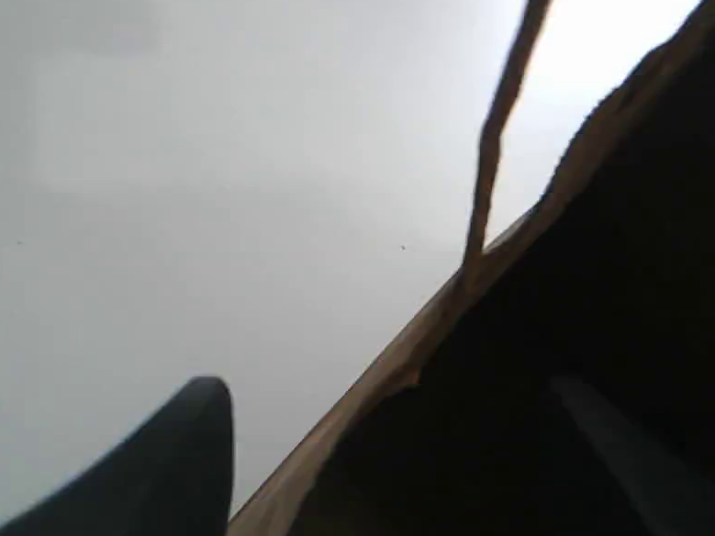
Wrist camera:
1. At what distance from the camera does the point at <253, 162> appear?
Roughly 0.452 meters.
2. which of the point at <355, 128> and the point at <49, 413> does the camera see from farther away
The point at <355, 128> sits farther back.
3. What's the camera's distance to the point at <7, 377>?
Around 0.395 meters.
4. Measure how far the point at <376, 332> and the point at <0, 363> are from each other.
They're about 0.180 meters apart.
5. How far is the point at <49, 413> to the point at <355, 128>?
Roughly 0.218 meters in a straight line.
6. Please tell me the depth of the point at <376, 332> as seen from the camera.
I'd say 0.426 meters.
